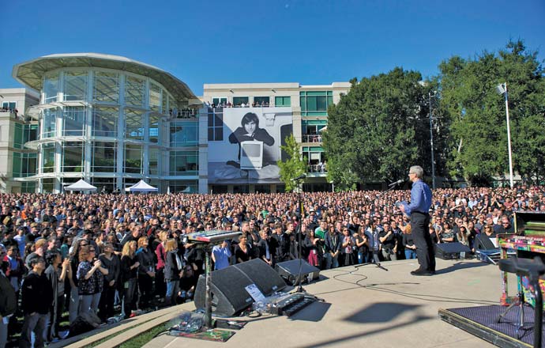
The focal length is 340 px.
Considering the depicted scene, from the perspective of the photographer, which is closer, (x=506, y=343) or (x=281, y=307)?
(x=506, y=343)

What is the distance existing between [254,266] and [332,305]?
1497mm

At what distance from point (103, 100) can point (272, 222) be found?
111ft

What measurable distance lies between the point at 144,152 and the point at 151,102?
7.35 meters

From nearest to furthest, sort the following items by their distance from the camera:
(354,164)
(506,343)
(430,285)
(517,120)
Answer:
(506,343) < (430,285) < (517,120) < (354,164)

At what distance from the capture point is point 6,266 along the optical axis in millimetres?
6375

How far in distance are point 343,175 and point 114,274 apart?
34.6 m

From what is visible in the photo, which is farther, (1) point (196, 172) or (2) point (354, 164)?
(1) point (196, 172)

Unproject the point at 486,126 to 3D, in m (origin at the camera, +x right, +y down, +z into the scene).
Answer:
(19.38, -4.32, 30.53)

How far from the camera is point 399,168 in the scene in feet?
115

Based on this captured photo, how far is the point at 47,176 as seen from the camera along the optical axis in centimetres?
3591

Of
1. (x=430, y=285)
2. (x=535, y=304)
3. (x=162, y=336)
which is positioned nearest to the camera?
(x=535, y=304)

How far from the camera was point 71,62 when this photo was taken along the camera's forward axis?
119ft

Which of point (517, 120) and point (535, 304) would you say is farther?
point (517, 120)

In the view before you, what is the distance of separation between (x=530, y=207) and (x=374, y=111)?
2312 centimetres

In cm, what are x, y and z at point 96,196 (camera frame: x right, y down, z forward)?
(-1200, 154, 2308)

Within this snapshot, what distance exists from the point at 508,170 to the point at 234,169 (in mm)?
30361

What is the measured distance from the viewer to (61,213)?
15.3 m

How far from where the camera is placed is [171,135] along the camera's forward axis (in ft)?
150

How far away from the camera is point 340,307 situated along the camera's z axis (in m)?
4.70

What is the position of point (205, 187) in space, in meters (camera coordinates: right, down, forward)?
(-8.89, 1.74, 45.00)

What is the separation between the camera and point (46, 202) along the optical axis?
709 inches

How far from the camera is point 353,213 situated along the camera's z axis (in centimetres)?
1445
